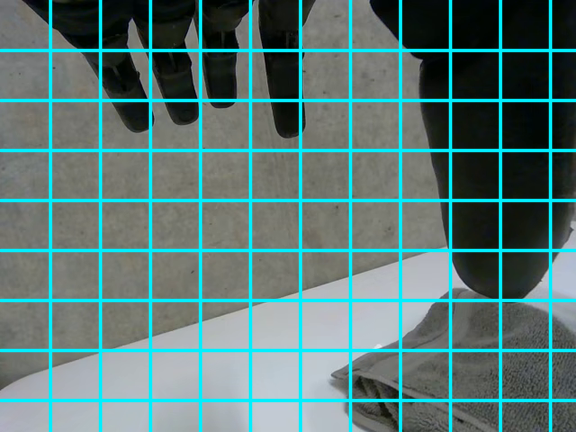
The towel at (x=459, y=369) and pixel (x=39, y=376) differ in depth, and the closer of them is the towel at (x=459, y=369).
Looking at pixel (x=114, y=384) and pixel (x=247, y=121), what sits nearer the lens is pixel (x=114, y=384).
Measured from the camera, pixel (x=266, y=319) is 643 millimetres away.
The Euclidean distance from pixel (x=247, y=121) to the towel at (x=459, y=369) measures 509 millimetres.
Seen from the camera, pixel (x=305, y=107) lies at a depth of 677 millimetres.
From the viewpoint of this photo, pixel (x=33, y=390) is 551 millimetres away.
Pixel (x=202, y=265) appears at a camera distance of 665 millimetres.
